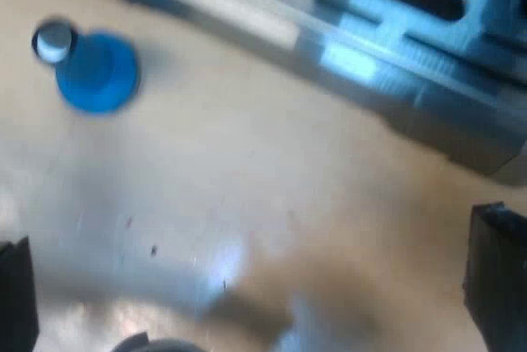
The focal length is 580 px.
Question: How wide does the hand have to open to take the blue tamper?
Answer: 5.0 cm

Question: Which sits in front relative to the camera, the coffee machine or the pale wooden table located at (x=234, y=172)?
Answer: the coffee machine

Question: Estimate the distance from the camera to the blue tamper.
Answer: 32.7 cm

